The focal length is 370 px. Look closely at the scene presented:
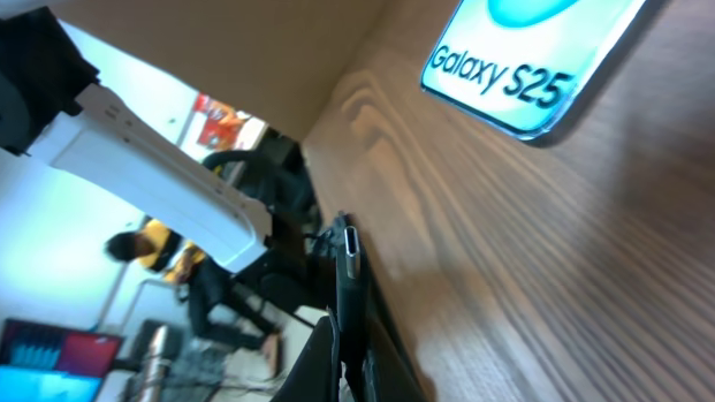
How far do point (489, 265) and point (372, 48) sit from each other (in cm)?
54.8

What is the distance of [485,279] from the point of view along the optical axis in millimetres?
331

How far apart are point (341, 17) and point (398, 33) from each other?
0.158m

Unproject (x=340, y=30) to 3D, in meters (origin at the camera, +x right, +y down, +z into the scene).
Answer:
(-0.035, -0.351, 0.762)

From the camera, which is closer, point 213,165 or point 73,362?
point 73,362

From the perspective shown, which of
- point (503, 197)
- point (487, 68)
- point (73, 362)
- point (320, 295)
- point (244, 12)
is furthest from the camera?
point (73, 362)

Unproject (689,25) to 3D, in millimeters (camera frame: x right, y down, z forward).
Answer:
(235, -124, 264)

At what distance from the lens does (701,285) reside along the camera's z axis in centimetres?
21.0

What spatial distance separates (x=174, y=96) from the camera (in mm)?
1923

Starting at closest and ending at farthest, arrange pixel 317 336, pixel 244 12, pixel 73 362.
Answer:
pixel 317 336, pixel 244 12, pixel 73 362

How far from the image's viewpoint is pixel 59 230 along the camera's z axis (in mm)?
2059

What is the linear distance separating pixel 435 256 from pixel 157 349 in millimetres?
1364

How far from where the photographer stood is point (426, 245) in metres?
0.409

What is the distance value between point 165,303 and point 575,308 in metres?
2.674

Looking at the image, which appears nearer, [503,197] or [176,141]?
[503,197]

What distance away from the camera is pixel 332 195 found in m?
0.650

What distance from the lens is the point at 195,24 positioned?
0.699 metres

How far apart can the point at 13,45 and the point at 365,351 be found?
30.4 centimetres

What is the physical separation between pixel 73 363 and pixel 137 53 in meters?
1.012

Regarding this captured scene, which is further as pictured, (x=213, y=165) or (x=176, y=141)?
(x=176, y=141)

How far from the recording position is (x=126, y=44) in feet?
2.280

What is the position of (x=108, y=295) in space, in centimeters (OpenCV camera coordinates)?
(-154.0, 58.5, 227.7)

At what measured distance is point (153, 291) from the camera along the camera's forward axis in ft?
7.875
